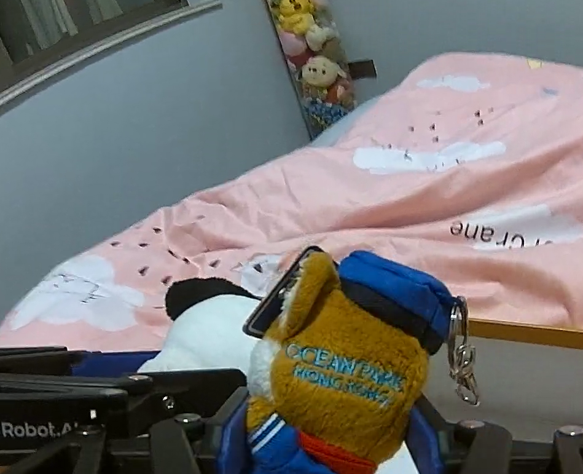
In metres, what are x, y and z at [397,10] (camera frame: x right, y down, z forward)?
(0.421, -0.968, 1.754)

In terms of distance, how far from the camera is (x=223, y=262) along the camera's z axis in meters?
0.563

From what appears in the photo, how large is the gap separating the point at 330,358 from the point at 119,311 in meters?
0.411

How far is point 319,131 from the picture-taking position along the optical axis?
83.39 inches

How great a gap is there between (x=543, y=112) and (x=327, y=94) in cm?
151.0

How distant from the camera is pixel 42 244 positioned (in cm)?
126.3

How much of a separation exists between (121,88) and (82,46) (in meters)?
0.221

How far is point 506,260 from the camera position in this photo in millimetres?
388

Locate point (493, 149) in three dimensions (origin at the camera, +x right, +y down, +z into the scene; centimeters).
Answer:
(25.4, -11.8, 54.4)

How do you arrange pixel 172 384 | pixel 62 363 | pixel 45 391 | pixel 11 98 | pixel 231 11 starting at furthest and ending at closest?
1. pixel 231 11
2. pixel 11 98
3. pixel 62 363
4. pixel 172 384
5. pixel 45 391

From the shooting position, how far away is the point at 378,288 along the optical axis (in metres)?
0.125

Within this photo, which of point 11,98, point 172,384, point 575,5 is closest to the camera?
point 172,384

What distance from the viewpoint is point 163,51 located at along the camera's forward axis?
5.032 ft

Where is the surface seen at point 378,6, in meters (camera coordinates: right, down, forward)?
(0.348, -0.996, 1.779)

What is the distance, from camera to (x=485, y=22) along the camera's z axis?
157.5 centimetres

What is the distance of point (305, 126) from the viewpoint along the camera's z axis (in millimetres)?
2195

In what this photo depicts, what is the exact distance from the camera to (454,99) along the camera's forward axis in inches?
32.04

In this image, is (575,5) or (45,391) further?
(575,5)

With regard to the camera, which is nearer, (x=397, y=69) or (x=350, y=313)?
(x=350, y=313)

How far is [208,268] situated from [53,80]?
1062 millimetres

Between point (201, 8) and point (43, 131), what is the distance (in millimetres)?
791

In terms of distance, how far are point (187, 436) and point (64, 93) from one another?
4.749ft

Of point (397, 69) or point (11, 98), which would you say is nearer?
point (11, 98)
